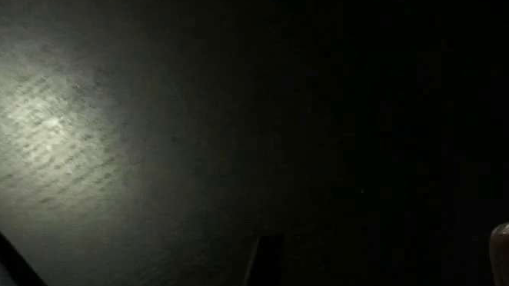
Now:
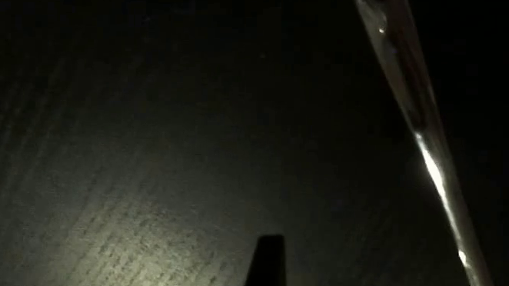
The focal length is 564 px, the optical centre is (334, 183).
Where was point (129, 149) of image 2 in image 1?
[371, 33]
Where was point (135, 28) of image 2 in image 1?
out of view
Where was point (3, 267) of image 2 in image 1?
[245, 80]
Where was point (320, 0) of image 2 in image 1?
out of view
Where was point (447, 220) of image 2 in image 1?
out of view
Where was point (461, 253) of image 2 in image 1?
out of view
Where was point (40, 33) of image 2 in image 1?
out of view
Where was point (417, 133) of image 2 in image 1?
out of view
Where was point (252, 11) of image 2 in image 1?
out of view
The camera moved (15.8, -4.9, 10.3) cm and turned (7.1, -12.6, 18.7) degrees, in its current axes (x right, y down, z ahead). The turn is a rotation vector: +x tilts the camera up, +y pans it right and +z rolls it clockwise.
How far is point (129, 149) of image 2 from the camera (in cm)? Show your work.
Same point in image 1: (371, 33)
Lens distortion: small
Without the rotation = (371, 33) rotated by (-7.1, 12.6, -18.7) degrees = (455, 77)
Shift in x = 455 − 129 = 326 px
Pixels from centre = 455 − 334 = 121 px
Depth = (focal length × move right − pixels from centre × move ahead) ÷ shift = (564 × 15.8 − 121 × 10.3) ÷ 326 = (8911.2 − 1246.3) ÷ 326 = 7664.9 ÷ 326 = 23.5 cm
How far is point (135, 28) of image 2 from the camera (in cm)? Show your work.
Same point in image 1: out of view, so can't triangulate
Depth by eye ≈ 22.6 cm
